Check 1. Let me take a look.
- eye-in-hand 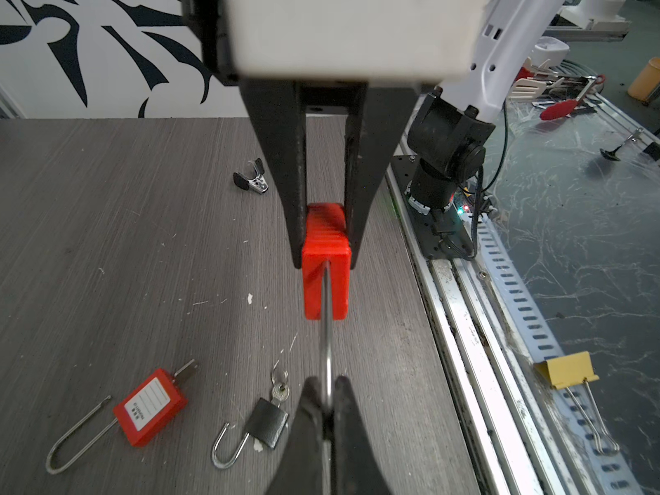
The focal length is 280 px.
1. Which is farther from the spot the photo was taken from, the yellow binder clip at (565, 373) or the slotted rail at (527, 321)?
slotted rail
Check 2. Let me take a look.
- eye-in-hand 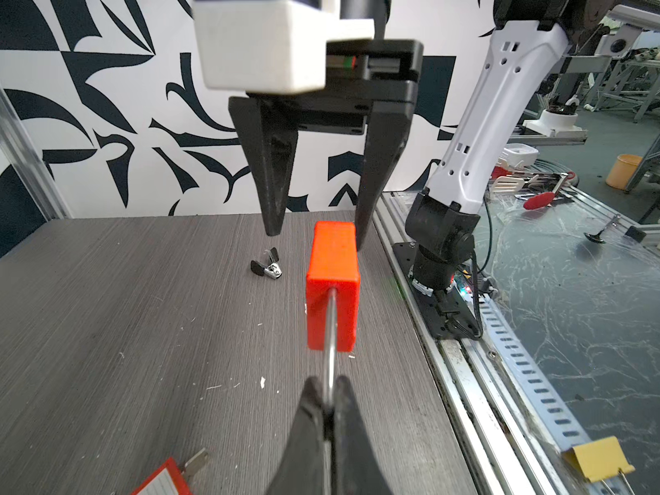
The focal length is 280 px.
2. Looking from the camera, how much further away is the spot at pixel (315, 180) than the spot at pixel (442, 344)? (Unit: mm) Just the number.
286
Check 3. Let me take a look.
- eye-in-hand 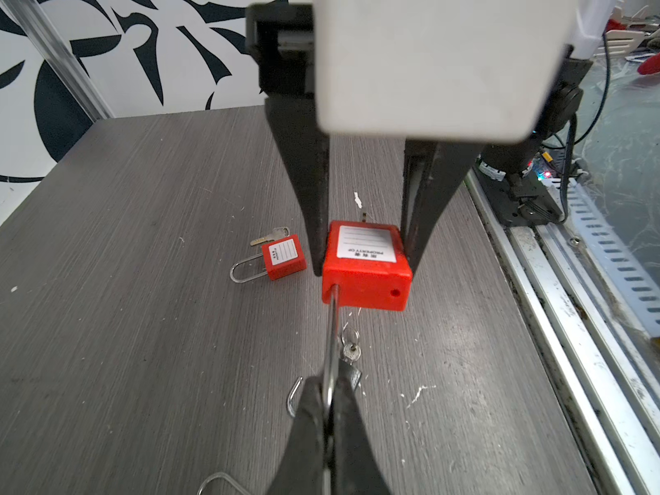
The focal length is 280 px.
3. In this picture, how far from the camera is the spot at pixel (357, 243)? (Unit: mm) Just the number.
136
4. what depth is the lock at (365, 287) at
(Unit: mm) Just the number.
122
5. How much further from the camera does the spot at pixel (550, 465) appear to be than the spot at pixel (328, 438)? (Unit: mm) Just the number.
145
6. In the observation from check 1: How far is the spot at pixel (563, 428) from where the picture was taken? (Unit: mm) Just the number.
275
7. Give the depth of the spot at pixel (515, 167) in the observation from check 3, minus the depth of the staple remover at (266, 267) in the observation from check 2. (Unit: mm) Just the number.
-115
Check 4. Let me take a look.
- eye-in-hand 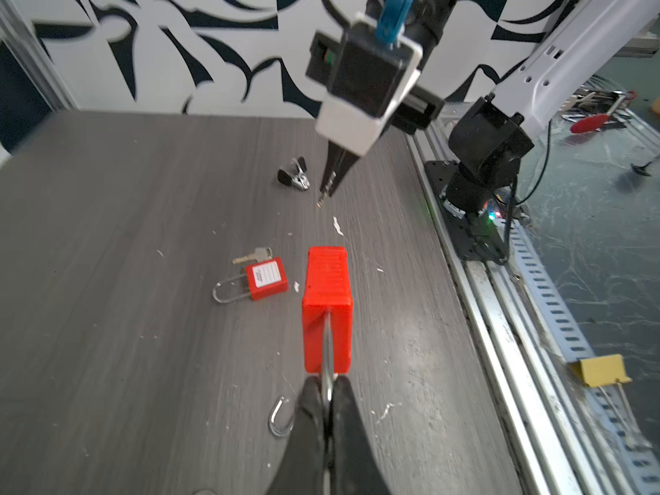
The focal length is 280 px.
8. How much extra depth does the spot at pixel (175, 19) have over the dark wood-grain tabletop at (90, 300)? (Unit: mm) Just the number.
163
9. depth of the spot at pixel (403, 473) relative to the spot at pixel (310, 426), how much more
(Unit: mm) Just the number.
189
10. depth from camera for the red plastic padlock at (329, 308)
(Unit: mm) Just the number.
108
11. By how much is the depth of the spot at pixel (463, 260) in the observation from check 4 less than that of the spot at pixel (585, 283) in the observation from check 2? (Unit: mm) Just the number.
83
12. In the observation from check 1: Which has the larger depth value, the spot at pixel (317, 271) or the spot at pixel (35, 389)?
spot at pixel (35, 389)
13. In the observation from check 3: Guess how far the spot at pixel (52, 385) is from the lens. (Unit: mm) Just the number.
279
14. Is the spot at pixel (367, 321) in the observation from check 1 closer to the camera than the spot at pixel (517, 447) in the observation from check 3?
No
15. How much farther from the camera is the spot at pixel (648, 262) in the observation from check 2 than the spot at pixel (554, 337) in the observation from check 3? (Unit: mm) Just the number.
254
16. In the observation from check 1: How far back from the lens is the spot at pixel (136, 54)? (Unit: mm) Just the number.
503
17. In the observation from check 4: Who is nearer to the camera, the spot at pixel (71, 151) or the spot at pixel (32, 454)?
spot at pixel (32, 454)
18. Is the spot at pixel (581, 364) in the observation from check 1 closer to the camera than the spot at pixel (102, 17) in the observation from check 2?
Yes
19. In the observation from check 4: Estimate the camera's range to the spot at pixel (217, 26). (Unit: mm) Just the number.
506
